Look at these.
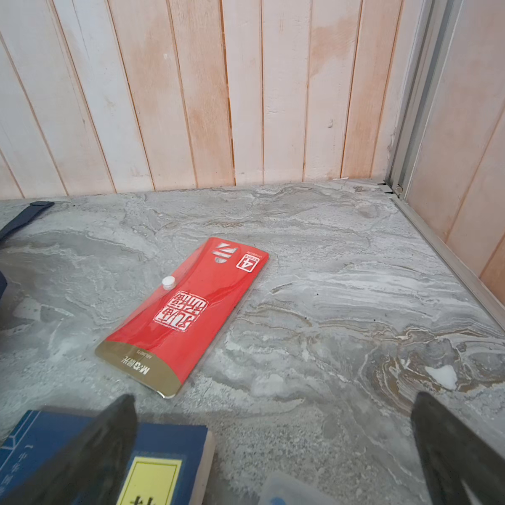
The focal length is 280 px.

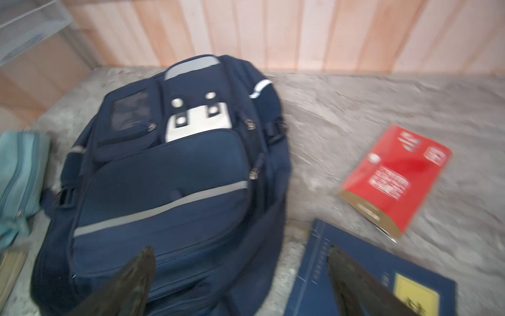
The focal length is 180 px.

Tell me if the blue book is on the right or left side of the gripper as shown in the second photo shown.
right
